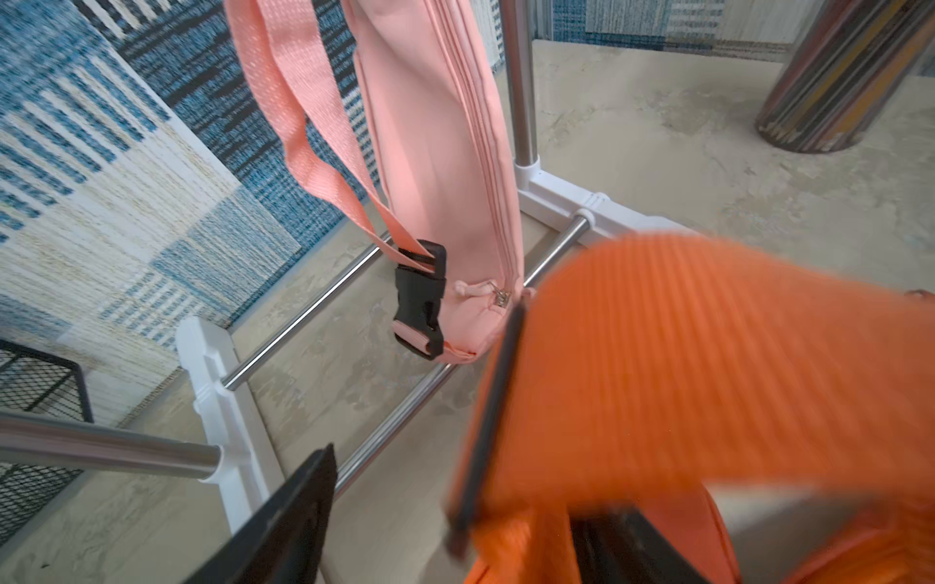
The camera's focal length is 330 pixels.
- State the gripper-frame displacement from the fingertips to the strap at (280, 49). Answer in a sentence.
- Seen from the gripper's frame, the fingertips reach the strap at (280, 49) by moving 7.2 cm to the left, 10.8 cm up and 10.3 cm forward.
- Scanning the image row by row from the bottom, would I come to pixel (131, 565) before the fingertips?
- Yes.
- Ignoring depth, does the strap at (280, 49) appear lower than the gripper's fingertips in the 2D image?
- No.
